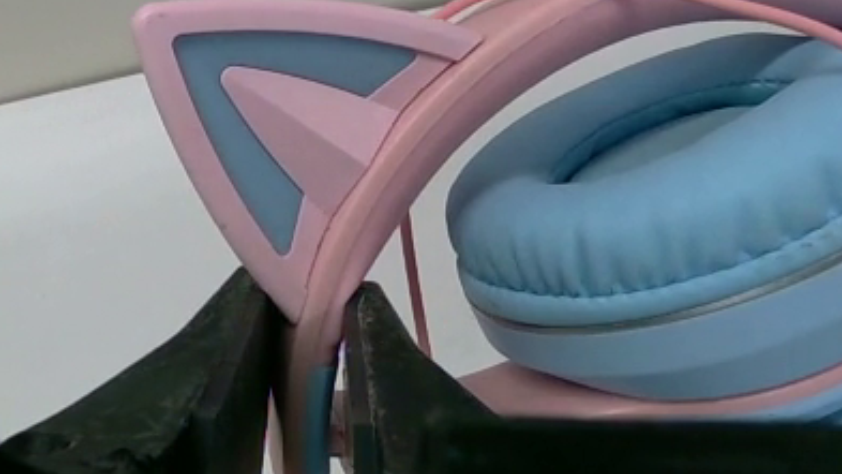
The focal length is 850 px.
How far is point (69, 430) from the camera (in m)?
0.08
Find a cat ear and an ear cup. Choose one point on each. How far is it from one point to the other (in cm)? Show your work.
Cat ear: at (281, 93), depth ≈ 12.2 cm
Ear cup: at (714, 221), depth ≈ 12.7 cm
Difference in the image plane ≈ 6.8 cm
Depth difference = 12.7 − 12.2 = 0.5 cm
Straight-line distance = √(difference in the image plane² + depth difference²) = √(6.8² + 0.5²) = 6.8 cm
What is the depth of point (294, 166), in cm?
12.6
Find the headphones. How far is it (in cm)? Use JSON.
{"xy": [765, 224], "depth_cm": 12.5}
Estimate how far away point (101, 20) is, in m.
0.71
